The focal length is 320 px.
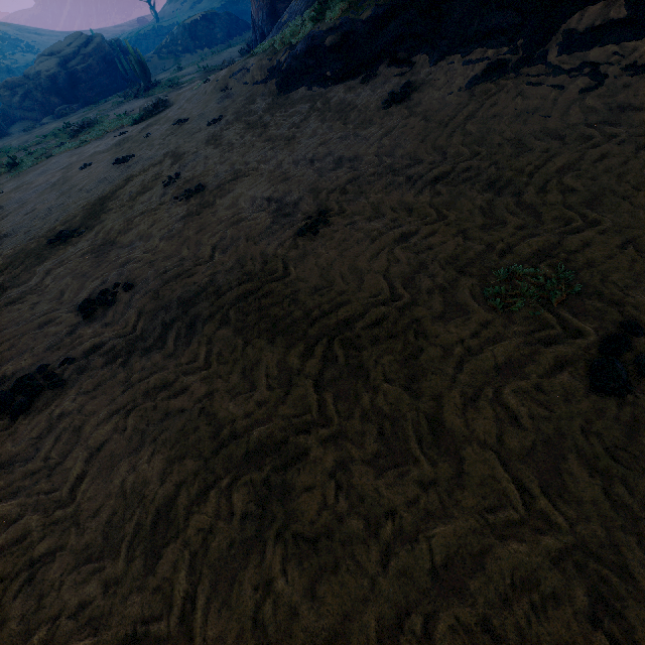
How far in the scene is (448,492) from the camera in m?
1.94

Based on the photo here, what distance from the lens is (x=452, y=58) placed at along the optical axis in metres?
6.06

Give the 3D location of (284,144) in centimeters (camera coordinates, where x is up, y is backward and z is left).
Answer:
(399, -724, 85)

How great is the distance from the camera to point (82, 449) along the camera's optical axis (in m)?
2.75

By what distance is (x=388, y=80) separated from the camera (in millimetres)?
7297

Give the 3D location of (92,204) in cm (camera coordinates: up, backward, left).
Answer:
(296, -807, 576)

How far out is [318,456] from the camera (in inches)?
89.4

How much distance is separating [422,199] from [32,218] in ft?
33.6

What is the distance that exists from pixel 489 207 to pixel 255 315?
116 inches

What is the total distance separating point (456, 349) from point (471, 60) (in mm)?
5910

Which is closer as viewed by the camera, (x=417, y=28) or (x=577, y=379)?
(x=577, y=379)

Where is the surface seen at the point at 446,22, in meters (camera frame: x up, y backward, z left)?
(6.05, -6.50, -2.51)

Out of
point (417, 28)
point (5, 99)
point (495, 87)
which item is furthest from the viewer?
point (5, 99)

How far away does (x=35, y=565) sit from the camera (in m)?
2.06

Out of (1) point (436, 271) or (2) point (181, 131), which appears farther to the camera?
(2) point (181, 131)

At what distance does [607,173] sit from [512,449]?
325 cm

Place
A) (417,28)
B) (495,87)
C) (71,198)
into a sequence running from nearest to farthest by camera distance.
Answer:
(495,87), (417,28), (71,198)

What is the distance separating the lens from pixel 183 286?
4.31 metres

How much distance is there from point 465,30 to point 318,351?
7.13m

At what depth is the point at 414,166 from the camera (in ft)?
15.8

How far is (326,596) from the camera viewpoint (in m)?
1.72

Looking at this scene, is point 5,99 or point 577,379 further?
point 5,99

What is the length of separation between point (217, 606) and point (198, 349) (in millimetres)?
2168
